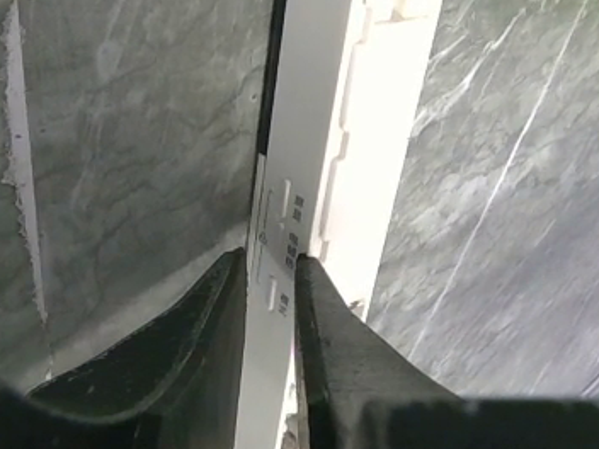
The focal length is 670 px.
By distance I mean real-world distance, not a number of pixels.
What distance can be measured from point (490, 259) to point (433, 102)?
0.116 meters

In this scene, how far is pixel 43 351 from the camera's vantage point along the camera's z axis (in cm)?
13.8

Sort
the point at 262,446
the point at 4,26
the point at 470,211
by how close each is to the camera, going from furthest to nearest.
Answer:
the point at 470,211
the point at 262,446
the point at 4,26

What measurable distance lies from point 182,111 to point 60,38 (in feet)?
0.102

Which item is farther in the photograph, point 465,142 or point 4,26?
point 465,142

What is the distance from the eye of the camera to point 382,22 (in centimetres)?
12.7

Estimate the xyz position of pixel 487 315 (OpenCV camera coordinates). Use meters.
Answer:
(0.090, 0.043, 0.323)

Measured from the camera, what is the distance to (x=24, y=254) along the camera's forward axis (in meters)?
0.123

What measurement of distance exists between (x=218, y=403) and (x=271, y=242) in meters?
0.059

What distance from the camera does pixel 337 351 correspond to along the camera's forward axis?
0.091m

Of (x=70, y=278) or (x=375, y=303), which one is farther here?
(x=375, y=303)

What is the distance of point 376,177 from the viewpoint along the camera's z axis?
15.0 centimetres

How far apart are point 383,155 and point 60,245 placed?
0.230ft

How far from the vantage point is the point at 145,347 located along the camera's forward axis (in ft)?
0.299

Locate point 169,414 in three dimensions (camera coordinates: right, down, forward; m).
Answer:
(-0.013, 0.018, 0.065)

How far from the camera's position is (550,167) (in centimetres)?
29.0

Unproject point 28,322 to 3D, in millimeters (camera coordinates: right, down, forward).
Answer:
(-53, 19, 131)

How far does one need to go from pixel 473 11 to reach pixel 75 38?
0.403ft

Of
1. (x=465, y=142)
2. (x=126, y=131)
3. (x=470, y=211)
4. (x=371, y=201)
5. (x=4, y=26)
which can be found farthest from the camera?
(x=470, y=211)

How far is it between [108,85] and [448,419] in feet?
0.330

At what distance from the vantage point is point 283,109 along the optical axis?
0.142 metres

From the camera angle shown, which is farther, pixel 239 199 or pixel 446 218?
pixel 446 218

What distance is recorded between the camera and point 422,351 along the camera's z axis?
0.286 metres
